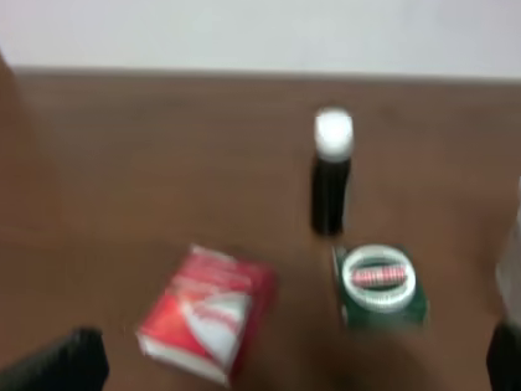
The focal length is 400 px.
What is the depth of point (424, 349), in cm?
29.7
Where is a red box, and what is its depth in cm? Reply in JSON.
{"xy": [207, 313], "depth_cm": 28.3}
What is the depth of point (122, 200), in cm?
42.6
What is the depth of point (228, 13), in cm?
57.0
